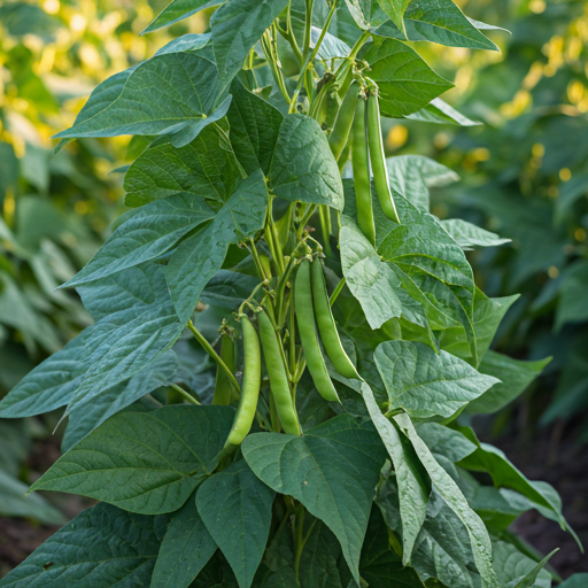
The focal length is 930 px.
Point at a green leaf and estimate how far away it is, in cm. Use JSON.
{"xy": [144, 457], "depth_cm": 70.7}
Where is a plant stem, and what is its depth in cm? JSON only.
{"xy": [214, 355], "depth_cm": 72.7}
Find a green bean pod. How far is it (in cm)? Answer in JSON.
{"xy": [362, 173], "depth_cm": 70.1}
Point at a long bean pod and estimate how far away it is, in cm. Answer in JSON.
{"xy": [311, 334], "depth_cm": 69.4}
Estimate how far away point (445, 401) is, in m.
0.693
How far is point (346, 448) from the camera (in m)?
0.679
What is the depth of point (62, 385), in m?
0.748
